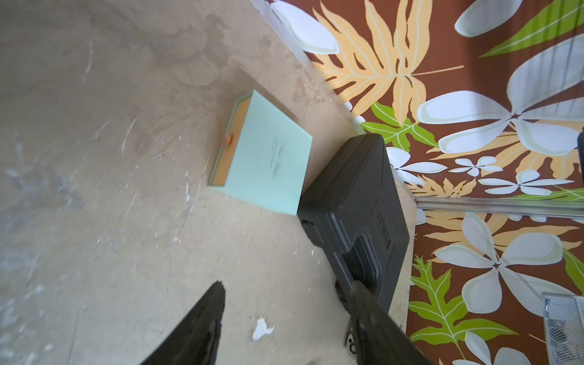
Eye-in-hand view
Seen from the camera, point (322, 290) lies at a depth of 316 millimetres.
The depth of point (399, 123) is 420 millimetres.
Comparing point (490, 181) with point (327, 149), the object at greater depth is point (490, 181).
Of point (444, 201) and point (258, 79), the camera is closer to point (258, 79).
